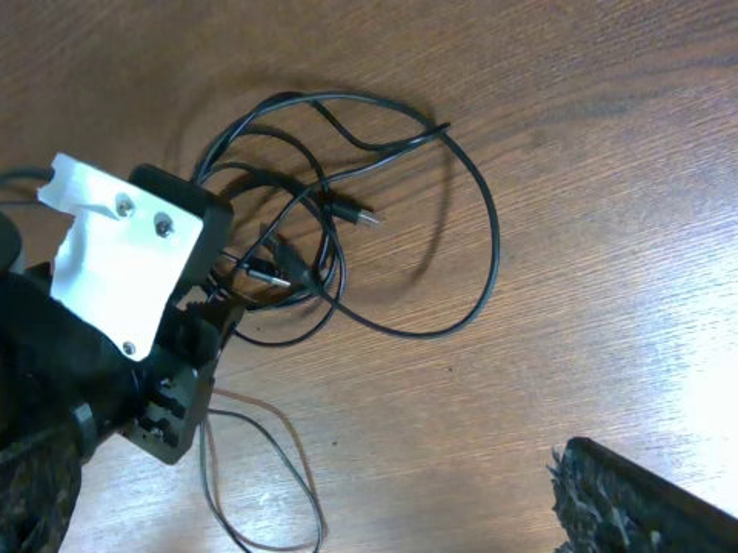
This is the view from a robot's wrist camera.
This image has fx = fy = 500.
* **camera depth of the spot at (643, 31):** 10 inches
* **the spot at (295, 444) camera range:** 14 inches
* **lens-to-spot at (366, 420) distance:** 14 inches
